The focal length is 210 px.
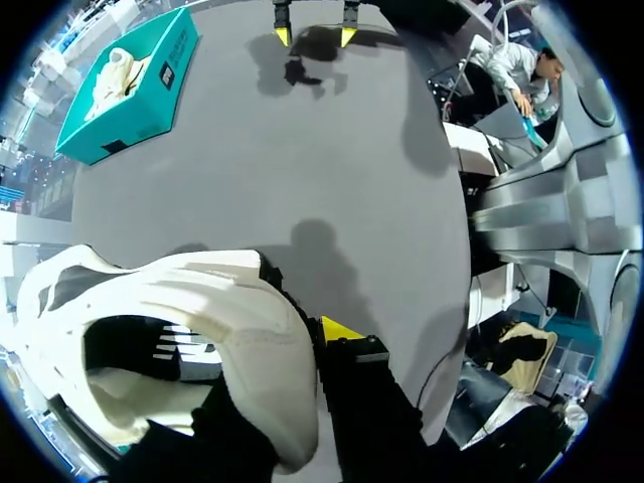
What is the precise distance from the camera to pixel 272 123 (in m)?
0.347

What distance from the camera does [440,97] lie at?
1201 millimetres

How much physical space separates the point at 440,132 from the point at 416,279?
0.344 meters

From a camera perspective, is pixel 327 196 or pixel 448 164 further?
pixel 448 164

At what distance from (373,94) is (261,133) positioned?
26.1 centimetres

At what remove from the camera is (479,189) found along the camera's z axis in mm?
658

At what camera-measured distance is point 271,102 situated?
34.8 cm

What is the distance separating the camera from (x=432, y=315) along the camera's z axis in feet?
1.205

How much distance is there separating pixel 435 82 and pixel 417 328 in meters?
1.909

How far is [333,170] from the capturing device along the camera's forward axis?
35.6 cm

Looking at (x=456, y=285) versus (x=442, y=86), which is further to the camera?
(x=442, y=86)

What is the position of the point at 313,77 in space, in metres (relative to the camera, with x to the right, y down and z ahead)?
(0.001, -0.346, 0.360)

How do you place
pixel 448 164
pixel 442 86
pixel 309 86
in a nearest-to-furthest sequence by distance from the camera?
pixel 309 86
pixel 448 164
pixel 442 86

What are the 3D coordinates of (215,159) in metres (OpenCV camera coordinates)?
(-0.174, -0.143, 0.333)

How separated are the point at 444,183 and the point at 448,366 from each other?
430 millimetres

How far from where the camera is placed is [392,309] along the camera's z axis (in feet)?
1.176

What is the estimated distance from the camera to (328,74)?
364mm
